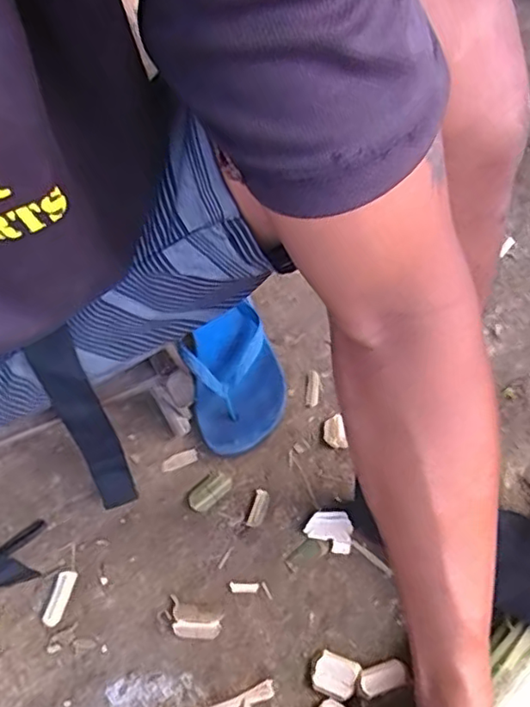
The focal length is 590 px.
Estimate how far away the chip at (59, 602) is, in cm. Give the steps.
Opposite edges: (69, 570), (48, 627)
Actual span ≈ 5.7 cm
Apparent span = √((69 - 48)² + (627 - 570)²) = 61 px
Distance = focal length · actual span / apparent span = 590 · 5.7 / 61 = 55.1 cm
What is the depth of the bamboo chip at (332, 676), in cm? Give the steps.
Opposite edges: (311, 667), (356, 683)
Actual span ≈ 4.1 cm
Apparent span = √((356 - 311)² + (683 - 667)²) = 48 px
Distance = focal length · actual span / apparent span = 590 · 4.1 / 48 = 50.4 cm
